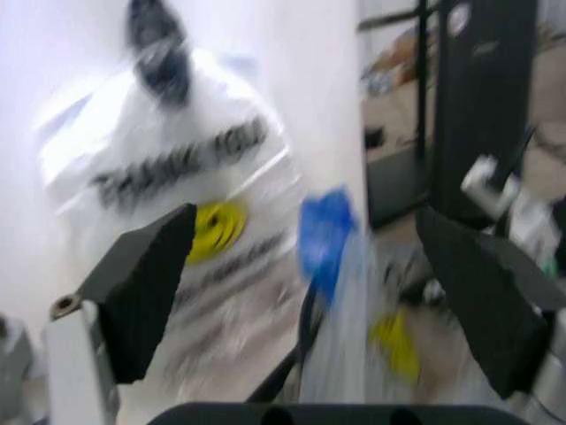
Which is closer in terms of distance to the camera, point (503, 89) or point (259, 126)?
point (259, 126)

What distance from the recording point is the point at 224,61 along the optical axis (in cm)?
43.1

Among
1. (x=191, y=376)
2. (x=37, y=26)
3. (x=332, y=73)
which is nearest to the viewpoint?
(x=37, y=26)

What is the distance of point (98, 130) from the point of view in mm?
343

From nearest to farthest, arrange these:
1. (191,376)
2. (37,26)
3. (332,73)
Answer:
(37,26), (191,376), (332,73)

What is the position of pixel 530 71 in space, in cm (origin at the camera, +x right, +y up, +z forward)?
(57.2, 24.4, 65.5)

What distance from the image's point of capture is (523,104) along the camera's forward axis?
2.163ft

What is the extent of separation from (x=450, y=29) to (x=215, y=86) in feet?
1.973

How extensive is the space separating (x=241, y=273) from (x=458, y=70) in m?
0.642

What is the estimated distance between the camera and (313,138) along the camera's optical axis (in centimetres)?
63.8

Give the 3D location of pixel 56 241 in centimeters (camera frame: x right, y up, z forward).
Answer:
(-28.1, -2.7, 35.3)

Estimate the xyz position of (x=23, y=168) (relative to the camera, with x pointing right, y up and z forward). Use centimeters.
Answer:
(-29.6, 3.8, 32.4)

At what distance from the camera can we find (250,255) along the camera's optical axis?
0.467 meters

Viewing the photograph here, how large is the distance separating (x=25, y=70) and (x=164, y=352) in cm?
30.1

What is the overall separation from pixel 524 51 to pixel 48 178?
2.976 feet

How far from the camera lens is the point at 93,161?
1.115 ft

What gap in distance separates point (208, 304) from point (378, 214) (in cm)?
85.3

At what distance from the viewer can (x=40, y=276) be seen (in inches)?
13.65

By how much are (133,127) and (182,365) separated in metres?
0.254

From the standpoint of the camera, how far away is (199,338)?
42.4 cm

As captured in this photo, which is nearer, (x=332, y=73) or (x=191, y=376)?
(x=191, y=376)

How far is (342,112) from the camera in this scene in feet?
2.283

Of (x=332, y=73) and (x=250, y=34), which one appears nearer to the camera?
(x=250, y=34)
